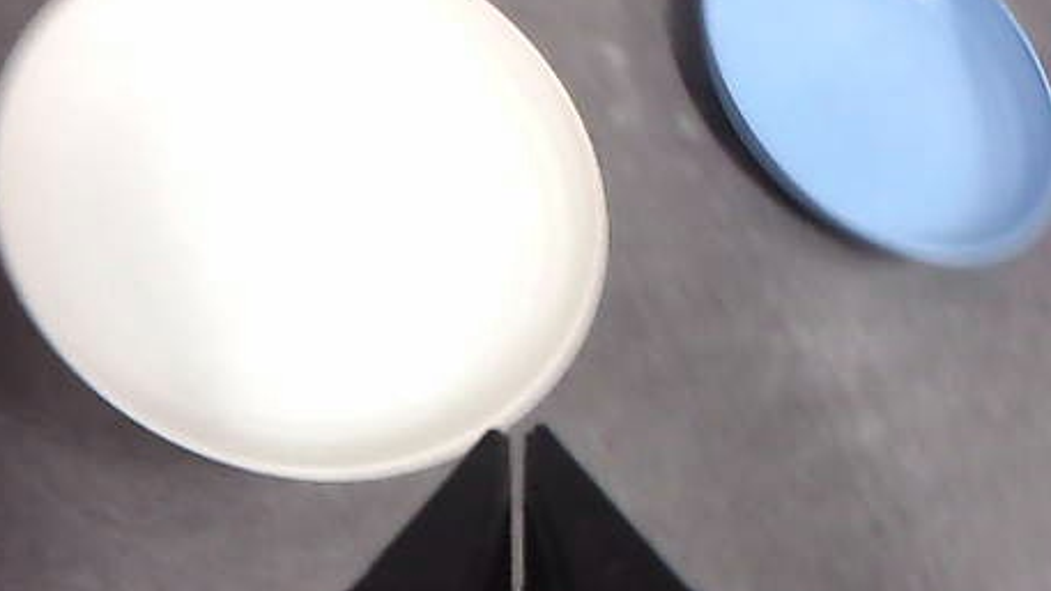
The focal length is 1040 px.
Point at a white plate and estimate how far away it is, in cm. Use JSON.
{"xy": [293, 196], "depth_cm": 36.2}
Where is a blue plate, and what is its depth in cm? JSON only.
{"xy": [881, 72], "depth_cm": 51.3}
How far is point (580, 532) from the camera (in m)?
0.094
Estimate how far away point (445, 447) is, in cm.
31.9
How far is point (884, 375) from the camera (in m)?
0.434
